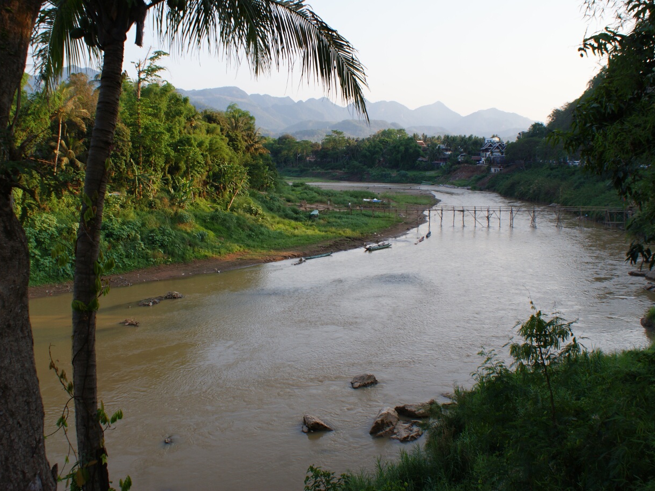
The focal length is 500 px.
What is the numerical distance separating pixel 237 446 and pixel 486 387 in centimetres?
425

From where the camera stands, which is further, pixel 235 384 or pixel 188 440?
pixel 235 384

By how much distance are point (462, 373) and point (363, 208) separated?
29.3m

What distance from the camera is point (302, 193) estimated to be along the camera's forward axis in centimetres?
4431

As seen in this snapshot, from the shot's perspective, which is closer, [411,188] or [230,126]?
[230,126]

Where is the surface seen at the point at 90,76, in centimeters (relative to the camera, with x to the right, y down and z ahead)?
(-215, -154, 455)

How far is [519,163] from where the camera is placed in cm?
5944

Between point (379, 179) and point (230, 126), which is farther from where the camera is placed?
point (379, 179)

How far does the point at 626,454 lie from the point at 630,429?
0.26 m

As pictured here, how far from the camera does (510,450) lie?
14.0 ft

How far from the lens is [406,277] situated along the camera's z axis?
2048cm

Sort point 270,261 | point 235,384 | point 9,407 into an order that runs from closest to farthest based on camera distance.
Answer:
point 9,407 → point 235,384 → point 270,261

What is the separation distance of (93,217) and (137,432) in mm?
6651

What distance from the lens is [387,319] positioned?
589 inches

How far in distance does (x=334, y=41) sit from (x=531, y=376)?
12.7ft

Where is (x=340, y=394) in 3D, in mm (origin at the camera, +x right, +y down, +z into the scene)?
(251, 2959, 9873)

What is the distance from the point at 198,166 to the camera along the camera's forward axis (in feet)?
84.5

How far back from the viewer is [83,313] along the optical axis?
3.24m

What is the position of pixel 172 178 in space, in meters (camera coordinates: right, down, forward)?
(-7.66, -3.31, 24.60)

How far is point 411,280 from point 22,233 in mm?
17746

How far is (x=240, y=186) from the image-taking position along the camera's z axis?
28.1 m

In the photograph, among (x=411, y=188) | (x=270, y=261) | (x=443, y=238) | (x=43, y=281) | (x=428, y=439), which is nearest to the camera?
(x=428, y=439)

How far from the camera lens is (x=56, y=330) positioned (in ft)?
45.4
